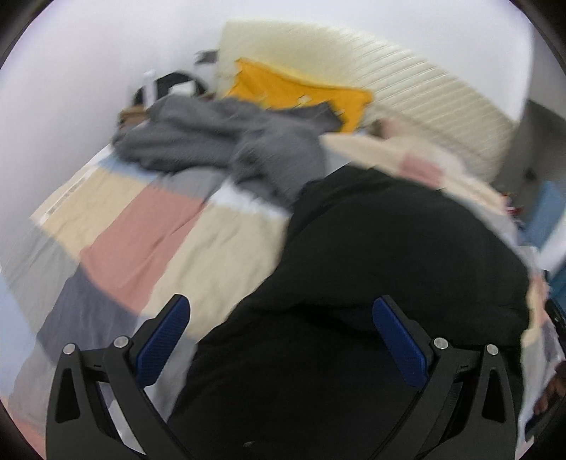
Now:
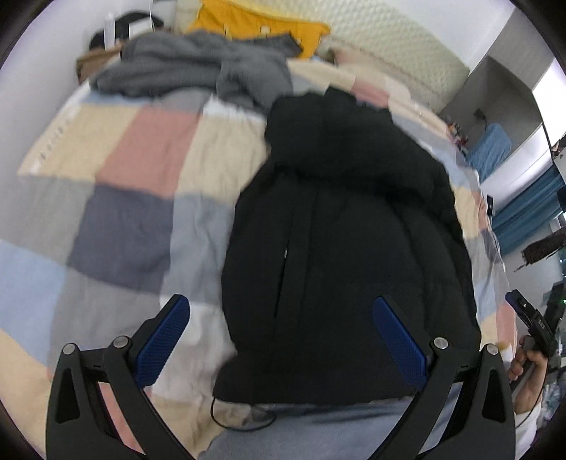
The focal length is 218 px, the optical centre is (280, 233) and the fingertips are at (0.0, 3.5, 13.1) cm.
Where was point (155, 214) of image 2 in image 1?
[115, 329]
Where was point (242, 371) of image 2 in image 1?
out of view
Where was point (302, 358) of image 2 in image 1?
out of view
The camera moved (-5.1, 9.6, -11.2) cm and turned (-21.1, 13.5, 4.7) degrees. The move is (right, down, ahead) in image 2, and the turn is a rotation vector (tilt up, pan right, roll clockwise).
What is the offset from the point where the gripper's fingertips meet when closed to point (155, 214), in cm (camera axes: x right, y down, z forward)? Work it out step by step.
In image 1: (115, 329)
Lens distortion: too large to triangulate
Depth ≈ 28.5 cm
Right of the camera ≈ -18.6 cm
Down from the camera ≈ -2.8 cm
Offset = (right, down, depth) - fingertips = (-18.6, -2.8, 28.5) - (0.0, 3.5, 13.1) = (-18.6, -6.3, 15.4) cm
Between the fingers? no
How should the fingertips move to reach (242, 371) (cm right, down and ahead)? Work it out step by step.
In image 1: out of view, so can't triangulate
Depth ≈ 20.6 cm
Right of the camera ≈ -4.3 cm
Down from the camera ≈ 15.4 cm
Offset = (right, down, depth) - fingertips = (-4.3, 15.4, 20.6) - (0.0, 3.5, 13.1) = (-4.3, 11.9, 7.5) cm
Between the fingers? no
